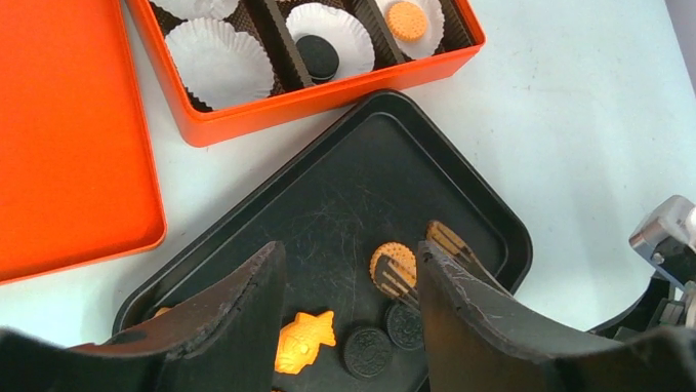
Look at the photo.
The real-world width of the dark cookie at <369, 345> is close to 43 mm.
Straight-line distance, the dark cookie at <369, 345> to the tray at <380, 177>: 159 mm.
The orange lid at <40, 202> appears at a camera distance of 317 mm.
